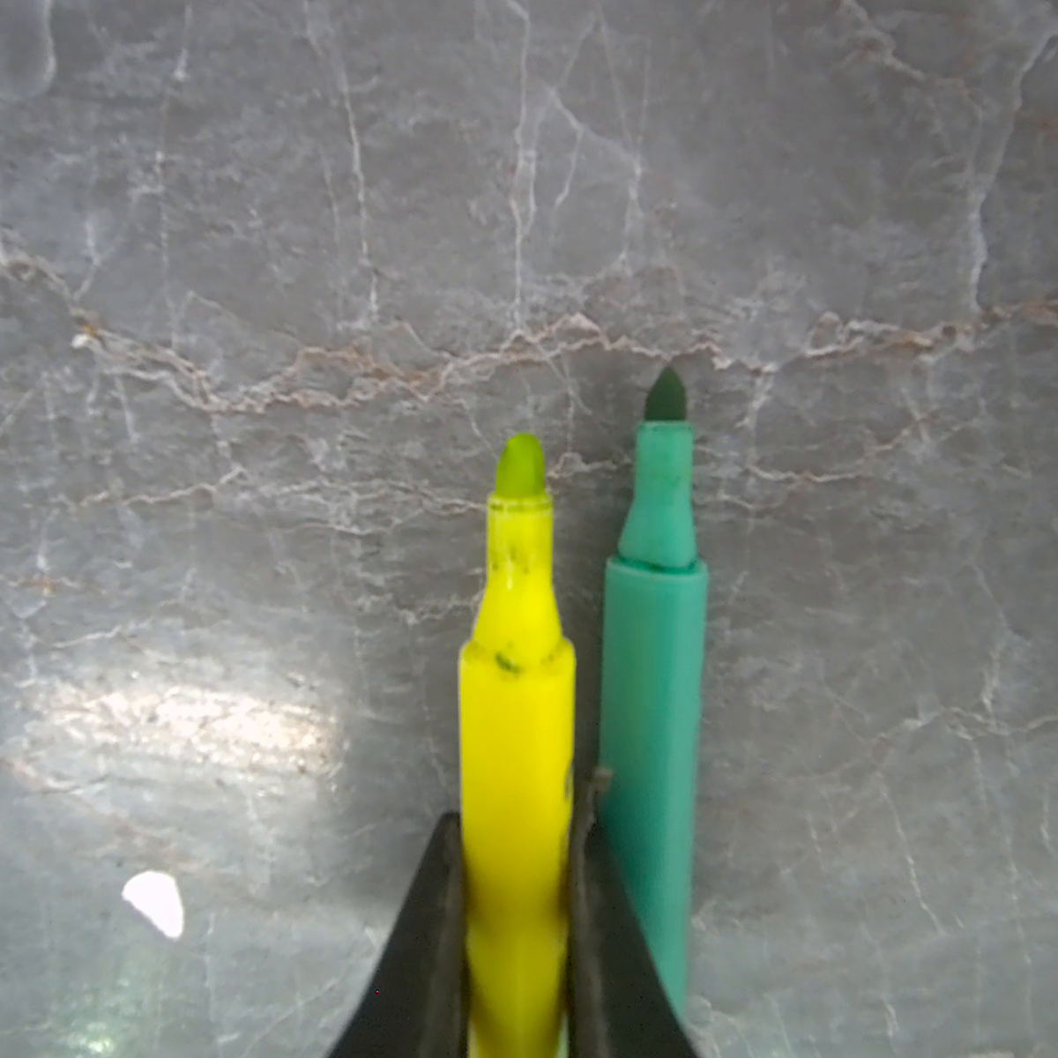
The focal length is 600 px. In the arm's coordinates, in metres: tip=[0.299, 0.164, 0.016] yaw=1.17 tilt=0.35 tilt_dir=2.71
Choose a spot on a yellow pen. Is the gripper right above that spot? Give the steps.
Yellow pen: at (520, 655)
Where the gripper would land: (508, 850)
Error right in the picture ≈ 0.001 m
Error up in the picture ≈ 0.036 m
Picture right, in the arm's axes = (cos(yaw), sin(yaw)) = (cos(1.17), sin(1.17)) = (0.390, 0.921)
Picture up, in the arm's axes = (-sin(yaw), cos(yaw)) = (-0.921, 0.390)
Move = error right · picture right + error up · picture up = 0.001 · (0.390, 0.921) + 0.036 · (-0.921, 0.390) = (-0.033, 0.015) m
Goal = tip + move = (0.299, 0.164) + (-0.033, 0.015) = (0.266, 0.179) m
Length of the move = √((-0.033)² + 0.015²) = 0.036 m
Lined up (within 0.02 m)? 0.036 ≥ 0.02, so no
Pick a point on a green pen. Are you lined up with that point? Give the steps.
Green pen: at (655, 570)
Where the gripper would land: (508, 850)
Error right in the picture ≈ 0.021 m
Error up in the picture ≈ 0.044 m
Picture right, in the arm's axes = (cos(yaw), sin(yaw)) = (cos(1.17), sin(1.17)) = (0.390, 0.921)
Picture up, in the arm's axes = (-sin(yaw), cos(yaw)) = (-0.921, 0.390)
Move = error right · picture right + error up · picture up = 0.021 · (0.390, 0.921) + 0.044 · (-0.921, 0.390) = (-0.032, 0.037) m
Goal = tip + move = (0.299, 0.164) + (-0.032, 0.037) = (0.267, 0.201) m
Length of the move = √((-0.032)² + 0.037²) = 0.049 m
Lined up (within 0.02 m)? 0.049 ≥ 0.02, so no
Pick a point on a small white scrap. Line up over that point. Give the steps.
Small white scrap: at (150, 890)
Where the gripper would land: (508, 850)
Error right in the picture ≈ -0.061 m
Error up in the picture ≈ -0.011 m
Picture right, in the arm's axes = (cos(yaw), sin(yaw)) = (cos(1.17), sin(1.17)) = (0.390, 0.921)
Picture up, in the arm's axes = (-sin(yaw), cos(yaw)) = (-0.921, 0.390)
Move = error right · picture right + error up · picture up = -0.061 · (0.390, 0.921) + (-0.011) · (-0.921, 0.390) = (-0.014, -0.060) m
Goal = tip + move = (0.299, 0.164) + (-0.014, -0.060) = (0.285, 0.104) m
Length of the move = √((-0.014)² + (-0.060)²) = 0.062 m
Already lined up (within 0.02 m)? 0.062 ≥ 0.02, so no
